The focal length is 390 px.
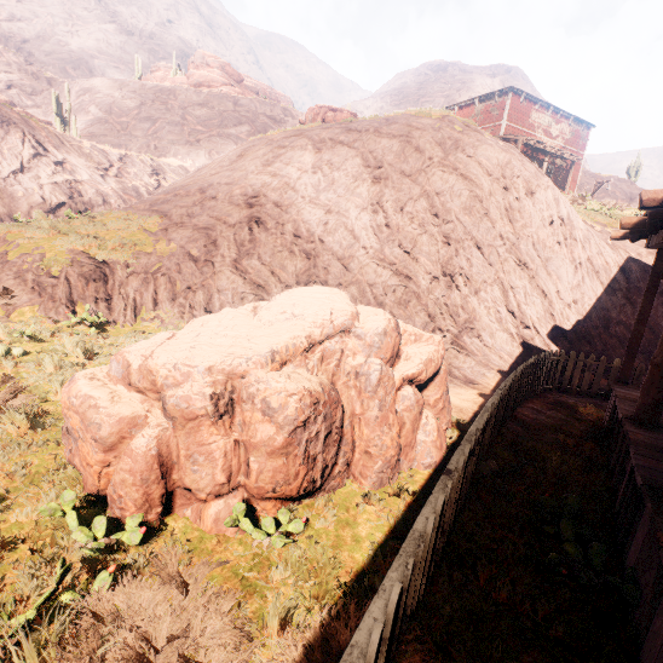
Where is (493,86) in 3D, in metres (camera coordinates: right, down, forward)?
(28.10, -42.46, 67.12)

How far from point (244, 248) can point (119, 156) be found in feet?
101

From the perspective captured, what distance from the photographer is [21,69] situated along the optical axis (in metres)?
55.0

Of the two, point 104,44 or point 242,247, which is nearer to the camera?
point 242,247

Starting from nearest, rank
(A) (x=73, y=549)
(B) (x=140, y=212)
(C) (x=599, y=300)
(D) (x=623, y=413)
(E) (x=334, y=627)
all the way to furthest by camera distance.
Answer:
(E) (x=334, y=627) < (A) (x=73, y=549) < (D) (x=623, y=413) < (C) (x=599, y=300) < (B) (x=140, y=212)

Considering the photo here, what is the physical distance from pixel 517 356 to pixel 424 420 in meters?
6.27

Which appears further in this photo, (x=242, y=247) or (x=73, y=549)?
(x=242, y=247)

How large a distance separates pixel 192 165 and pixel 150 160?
6352mm

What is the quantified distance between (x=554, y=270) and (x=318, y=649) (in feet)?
41.1

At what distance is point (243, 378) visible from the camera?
3.93 meters

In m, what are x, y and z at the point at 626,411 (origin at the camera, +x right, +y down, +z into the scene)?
(4.30, 1.17, 5.47)

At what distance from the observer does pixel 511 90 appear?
86.8 feet

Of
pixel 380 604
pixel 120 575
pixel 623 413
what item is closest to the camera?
pixel 380 604

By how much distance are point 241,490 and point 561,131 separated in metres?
36.2

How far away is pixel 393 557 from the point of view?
11.7ft

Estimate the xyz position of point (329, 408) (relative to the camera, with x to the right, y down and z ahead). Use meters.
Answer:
(-0.01, 0.79, 3.98)

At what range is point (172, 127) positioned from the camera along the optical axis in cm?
4809

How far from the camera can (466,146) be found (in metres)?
13.4

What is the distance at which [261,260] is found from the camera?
1184 cm

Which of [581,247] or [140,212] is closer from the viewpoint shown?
[581,247]

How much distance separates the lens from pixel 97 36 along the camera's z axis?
6996 centimetres

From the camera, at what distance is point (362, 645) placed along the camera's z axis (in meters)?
1.94

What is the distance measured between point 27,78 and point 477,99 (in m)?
60.7
